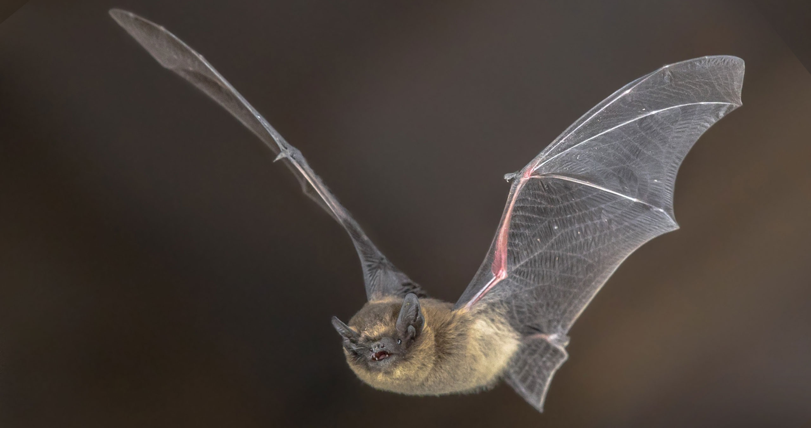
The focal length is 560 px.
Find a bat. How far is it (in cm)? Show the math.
Location: (528, 243)
Opposite edges: (362, 262), (737, 106)
Span in the image = √((737 - 362)² + (262 - 106)²) = 406 px
True span ≈ 8.7 cm
Depth = focal length · true span / span in the image = 560 · 8.7 / 406 = 12.0 cm
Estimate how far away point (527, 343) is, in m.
0.117
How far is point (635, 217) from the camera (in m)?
0.124
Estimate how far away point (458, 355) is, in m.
0.111
